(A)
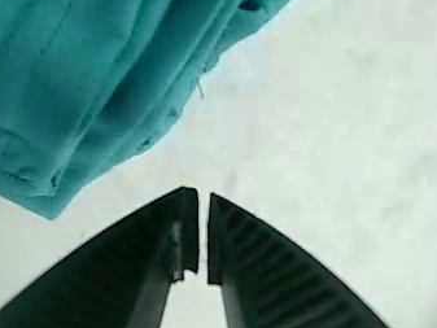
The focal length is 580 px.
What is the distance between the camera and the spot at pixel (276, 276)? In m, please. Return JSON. {"estimate_m": 0.102}
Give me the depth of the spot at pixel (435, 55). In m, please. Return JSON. {"estimate_m": 0.144}
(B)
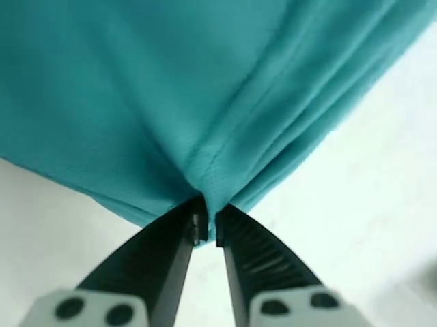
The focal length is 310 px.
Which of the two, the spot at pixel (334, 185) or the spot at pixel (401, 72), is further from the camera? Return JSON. {"estimate": "spot at pixel (334, 185)"}
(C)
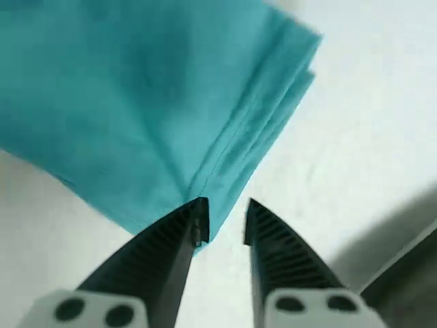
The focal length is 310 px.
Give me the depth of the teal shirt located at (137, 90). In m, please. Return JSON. {"estimate_m": 0.188}
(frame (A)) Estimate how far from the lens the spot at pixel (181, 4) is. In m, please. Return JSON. {"estimate_m": 0.130}
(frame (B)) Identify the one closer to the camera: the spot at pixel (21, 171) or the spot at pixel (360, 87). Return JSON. {"estimate": "spot at pixel (360, 87)"}
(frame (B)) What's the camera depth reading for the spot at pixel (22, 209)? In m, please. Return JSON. {"estimate_m": 0.167}
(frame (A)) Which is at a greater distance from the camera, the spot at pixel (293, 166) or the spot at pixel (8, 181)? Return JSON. {"estimate": "spot at pixel (293, 166)"}
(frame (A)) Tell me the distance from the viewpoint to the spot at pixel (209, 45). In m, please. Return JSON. {"estimate_m": 0.137}
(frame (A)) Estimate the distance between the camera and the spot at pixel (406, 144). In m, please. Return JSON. {"estimate_m": 0.159}
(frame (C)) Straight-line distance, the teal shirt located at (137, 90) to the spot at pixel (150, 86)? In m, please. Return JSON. {"estimate_m": 0.008}
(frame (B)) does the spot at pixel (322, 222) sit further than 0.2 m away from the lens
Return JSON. {"estimate": false}
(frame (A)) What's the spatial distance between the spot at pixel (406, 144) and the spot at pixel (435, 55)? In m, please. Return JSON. {"estimate_m": 0.026}
